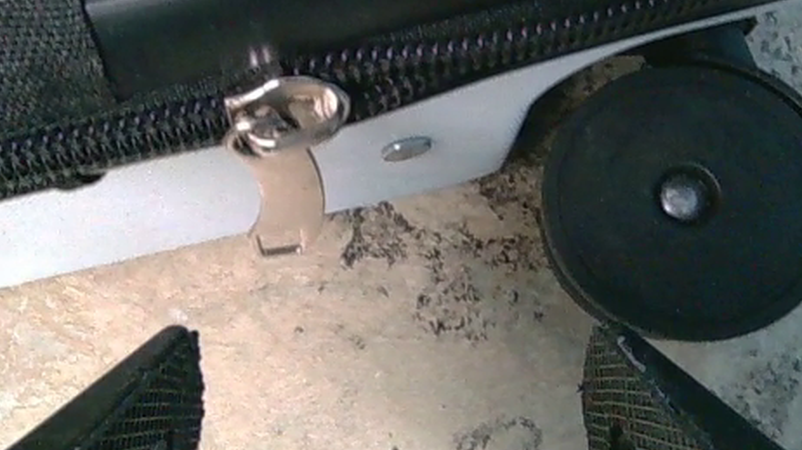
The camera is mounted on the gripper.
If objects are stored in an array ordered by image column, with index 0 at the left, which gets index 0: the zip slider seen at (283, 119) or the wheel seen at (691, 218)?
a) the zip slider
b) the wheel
a)
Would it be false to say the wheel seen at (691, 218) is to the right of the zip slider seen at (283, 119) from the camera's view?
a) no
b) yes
a)
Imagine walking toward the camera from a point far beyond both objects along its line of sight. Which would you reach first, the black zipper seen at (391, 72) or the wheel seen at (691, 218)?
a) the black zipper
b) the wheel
b)
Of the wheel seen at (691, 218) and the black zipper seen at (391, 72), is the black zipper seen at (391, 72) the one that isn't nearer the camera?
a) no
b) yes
a)
